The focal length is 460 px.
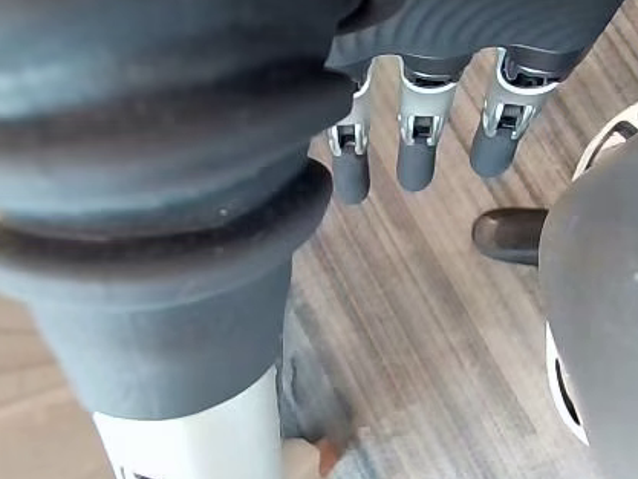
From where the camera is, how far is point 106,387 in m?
0.070

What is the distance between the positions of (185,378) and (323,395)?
24.71 inches

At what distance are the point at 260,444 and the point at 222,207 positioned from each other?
47mm

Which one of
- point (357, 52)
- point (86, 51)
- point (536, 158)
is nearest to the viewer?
point (86, 51)

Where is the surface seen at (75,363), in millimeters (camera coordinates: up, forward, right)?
(-17, 69, -34)

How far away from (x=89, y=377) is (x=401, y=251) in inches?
21.78

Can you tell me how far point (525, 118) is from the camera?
14.6 centimetres

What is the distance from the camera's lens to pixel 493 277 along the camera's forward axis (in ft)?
1.833

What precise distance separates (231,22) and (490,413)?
2.025 ft

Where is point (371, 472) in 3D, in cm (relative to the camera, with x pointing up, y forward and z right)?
(-31.3, 64.1, 7.2)

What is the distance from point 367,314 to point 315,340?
0.289ft

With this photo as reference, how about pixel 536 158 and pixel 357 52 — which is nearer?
pixel 357 52

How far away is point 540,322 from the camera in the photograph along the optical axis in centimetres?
53.8

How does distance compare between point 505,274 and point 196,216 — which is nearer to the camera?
point 196,216

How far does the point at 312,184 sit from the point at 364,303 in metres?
0.573

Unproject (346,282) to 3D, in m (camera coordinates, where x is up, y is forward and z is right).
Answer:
(-0.059, 0.639, 0.039)

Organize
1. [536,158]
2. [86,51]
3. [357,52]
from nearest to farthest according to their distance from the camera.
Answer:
[86,51] → [357,52] → [536,158]

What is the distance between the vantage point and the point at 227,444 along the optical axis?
0.078 meters

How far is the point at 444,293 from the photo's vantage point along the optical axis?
0.584 metres

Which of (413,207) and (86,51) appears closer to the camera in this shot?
(86,51)

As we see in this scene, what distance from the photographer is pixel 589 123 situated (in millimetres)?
502

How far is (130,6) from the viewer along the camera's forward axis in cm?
4.1

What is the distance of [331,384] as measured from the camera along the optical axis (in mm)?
658
